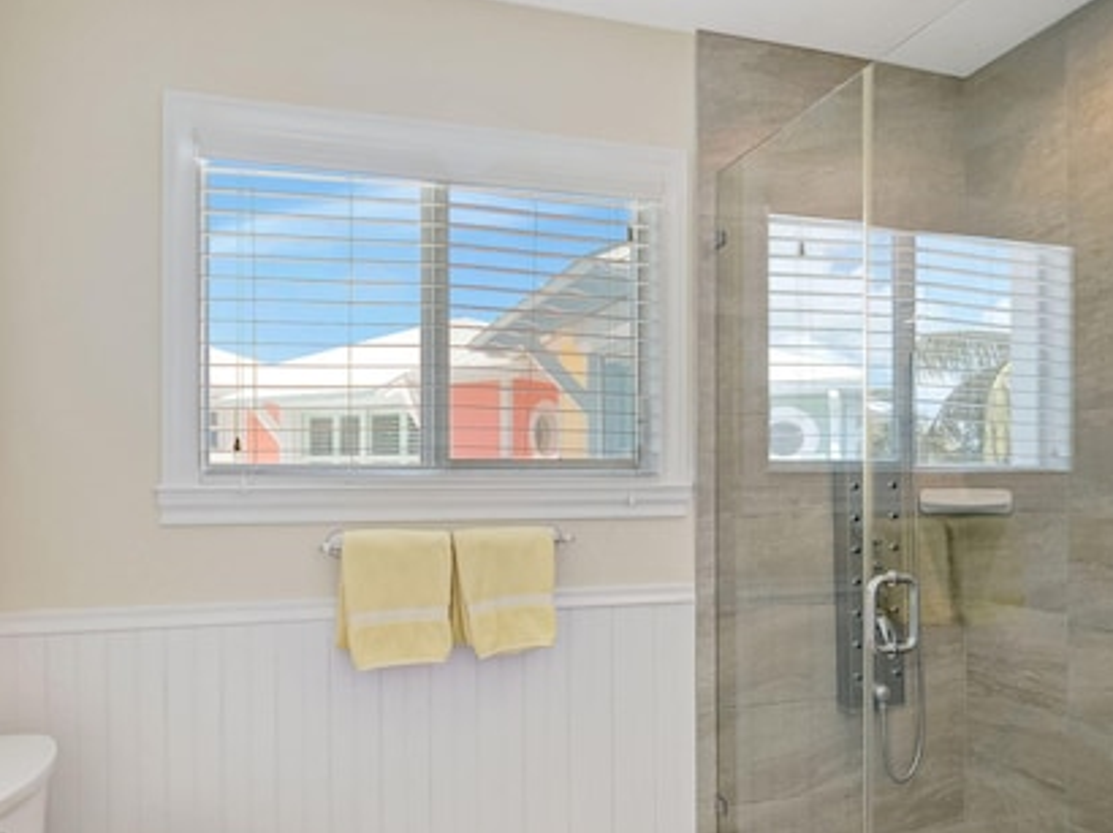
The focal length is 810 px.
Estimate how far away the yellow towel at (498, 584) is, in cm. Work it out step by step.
Edge pixels: (504, 526), (504, 655)
Real size: about 33.4 cm
Size in pixels = 655 - 526 = 129 px
Depth = focal length * real size / size in pixels = 810 * 33.4 / 129 = 209.7 cm
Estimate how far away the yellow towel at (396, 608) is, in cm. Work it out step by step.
Edge pixels: (396, 529), (396, 667)
Real size: about 34.2 cm
Size in pixels = 667 - 529 = 138 px
Depth = focal length * real size / size in pixels = 810 * 34.2 / 138 = 200.7 cm
